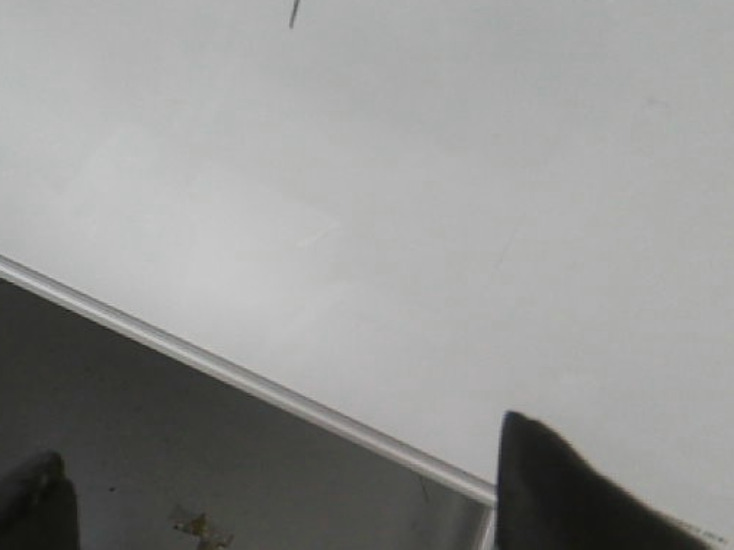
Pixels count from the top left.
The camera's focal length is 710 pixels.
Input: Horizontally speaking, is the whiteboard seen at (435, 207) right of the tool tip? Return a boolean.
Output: True
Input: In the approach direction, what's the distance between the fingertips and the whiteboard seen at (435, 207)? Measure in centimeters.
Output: 25.2 centimeters.
